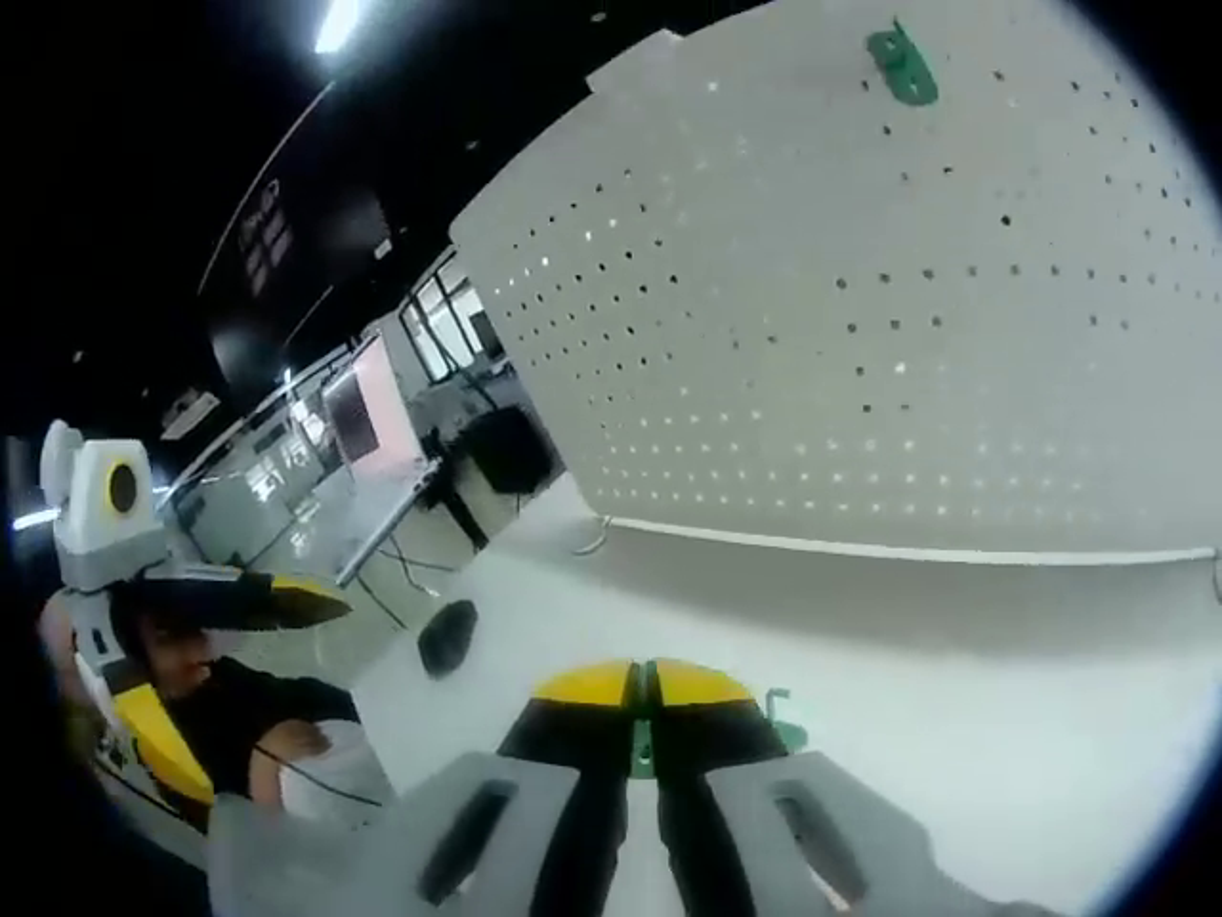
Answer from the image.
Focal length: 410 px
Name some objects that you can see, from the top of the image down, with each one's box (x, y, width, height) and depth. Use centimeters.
- computer monitor: [323, 334, 103, 142], 61.5 cm
- black plastic object: [458, 407, 94, 88], 258.0 cm
- white desk: [298, 462, 139, 124], 62.4 cm
- black plastic object: [418, 600, 59, 78], 36.5 cm

